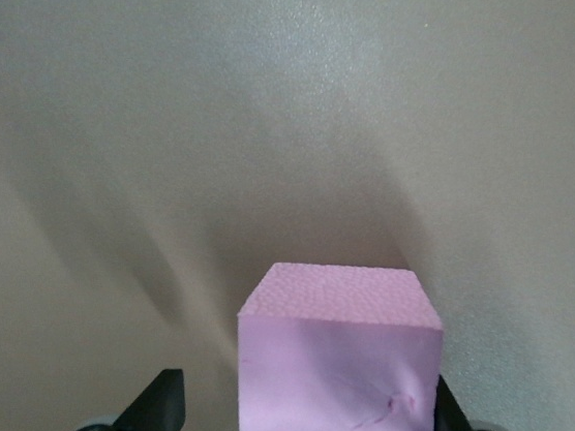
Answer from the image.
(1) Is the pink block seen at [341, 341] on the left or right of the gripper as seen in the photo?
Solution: right
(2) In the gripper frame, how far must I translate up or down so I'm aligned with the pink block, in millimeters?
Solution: up: 38 millimetres
